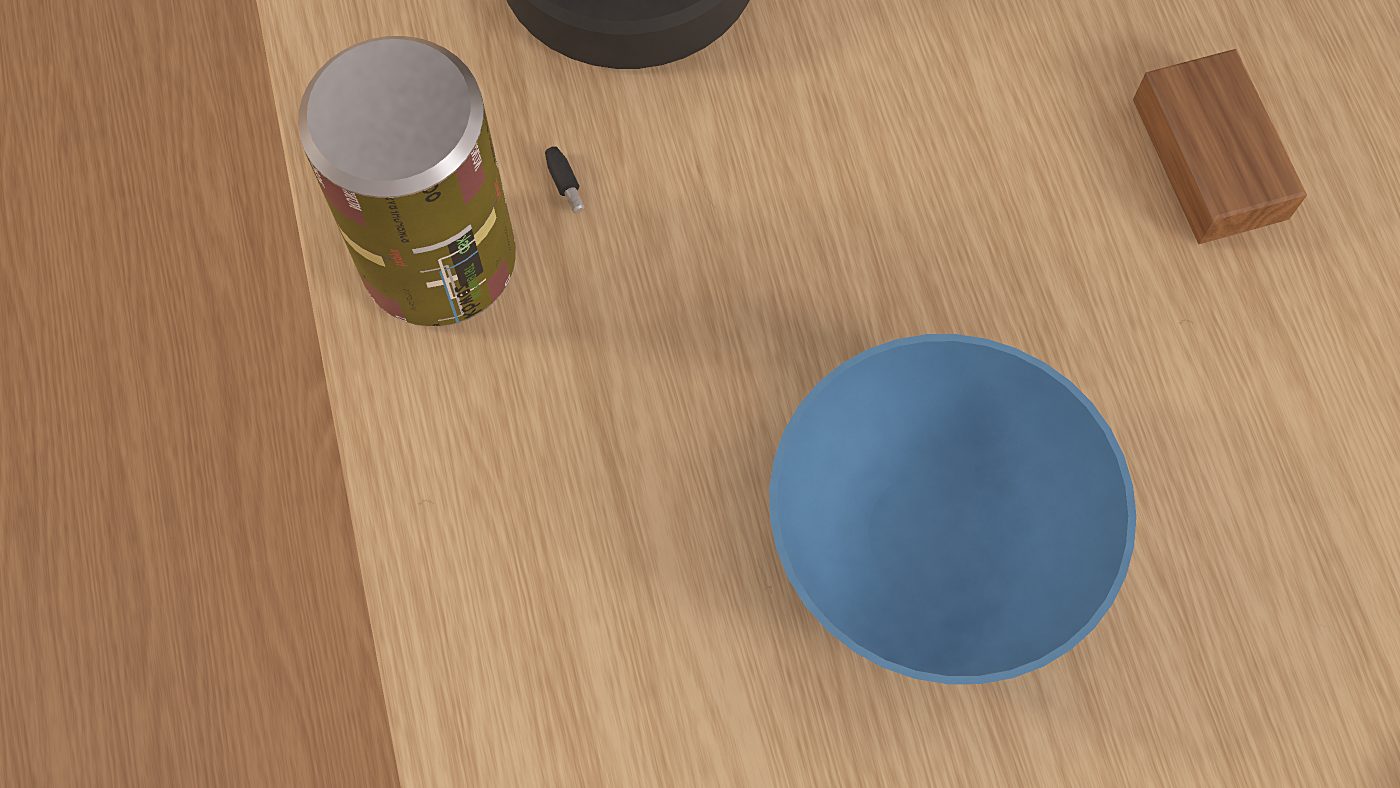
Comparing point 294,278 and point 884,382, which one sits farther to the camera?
point 294,278

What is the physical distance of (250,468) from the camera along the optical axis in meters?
1.632

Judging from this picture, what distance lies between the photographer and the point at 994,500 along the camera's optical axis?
652 mm

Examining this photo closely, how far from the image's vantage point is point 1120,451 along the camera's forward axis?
24.16 inches

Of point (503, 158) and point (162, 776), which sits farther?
point (162, 776)

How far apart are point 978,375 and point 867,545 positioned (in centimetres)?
8.0

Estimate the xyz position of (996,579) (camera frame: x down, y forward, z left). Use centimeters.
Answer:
(7.3, 64.0, -11.6)

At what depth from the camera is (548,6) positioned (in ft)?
2.300

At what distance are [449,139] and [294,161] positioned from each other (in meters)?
0.162

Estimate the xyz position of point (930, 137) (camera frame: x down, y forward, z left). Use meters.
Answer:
(-0.112, 0.716, -0.101)

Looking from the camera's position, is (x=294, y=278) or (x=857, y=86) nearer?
(x=857, y=86)

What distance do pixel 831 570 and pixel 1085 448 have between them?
0.108 m

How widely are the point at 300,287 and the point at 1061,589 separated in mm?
1227

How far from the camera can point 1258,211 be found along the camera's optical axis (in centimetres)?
68.1

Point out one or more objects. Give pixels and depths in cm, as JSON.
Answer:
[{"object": "can", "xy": [411, 177], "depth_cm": 57.1}, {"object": "plug", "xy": [564, 178], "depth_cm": 69.8}]

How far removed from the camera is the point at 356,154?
0.574 meters

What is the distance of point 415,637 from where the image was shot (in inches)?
25.02

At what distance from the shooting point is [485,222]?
626 mm
